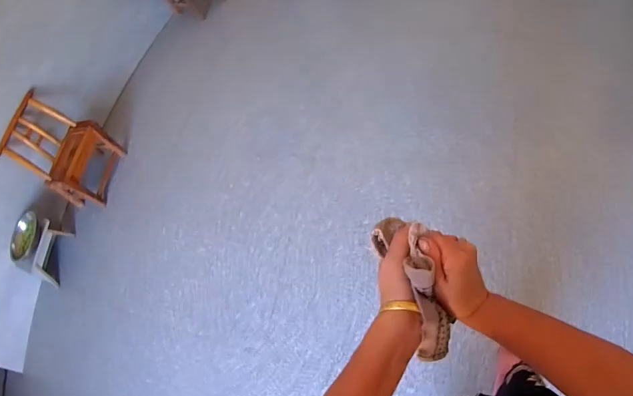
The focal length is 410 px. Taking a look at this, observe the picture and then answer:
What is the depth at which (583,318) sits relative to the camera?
3.348 ft

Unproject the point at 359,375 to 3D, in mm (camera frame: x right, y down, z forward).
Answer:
(35, 166, 359)

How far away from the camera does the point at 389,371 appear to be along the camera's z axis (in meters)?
0.370

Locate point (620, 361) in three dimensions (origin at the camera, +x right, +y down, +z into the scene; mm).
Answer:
(256, 144, 260)

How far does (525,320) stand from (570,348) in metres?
0.055

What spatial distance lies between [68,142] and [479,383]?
1.925m

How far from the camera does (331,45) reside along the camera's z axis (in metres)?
1.900

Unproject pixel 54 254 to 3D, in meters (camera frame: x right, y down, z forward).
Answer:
(-1.335, 0.251, 1.724)

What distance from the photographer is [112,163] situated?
6.021 ft

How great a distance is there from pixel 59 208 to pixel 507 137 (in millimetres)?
2024

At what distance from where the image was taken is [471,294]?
385mm

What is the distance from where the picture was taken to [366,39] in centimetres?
185.6

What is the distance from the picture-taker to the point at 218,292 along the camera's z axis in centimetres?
144.4

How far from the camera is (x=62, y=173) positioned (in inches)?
62.19

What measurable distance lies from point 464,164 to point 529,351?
114.0cm

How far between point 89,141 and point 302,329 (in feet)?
4.242

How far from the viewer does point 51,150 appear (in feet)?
5.356
